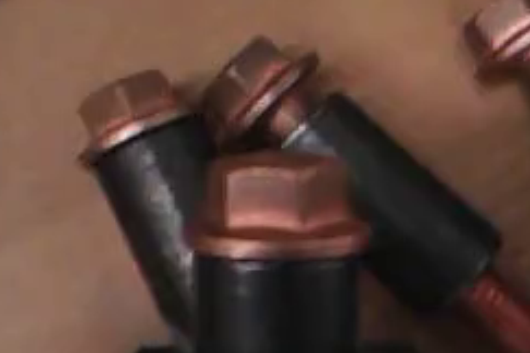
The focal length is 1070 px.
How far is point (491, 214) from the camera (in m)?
0.185
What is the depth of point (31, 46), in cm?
18.7
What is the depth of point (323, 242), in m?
0.106
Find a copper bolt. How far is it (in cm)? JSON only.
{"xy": [275, 203], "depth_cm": 10.8}
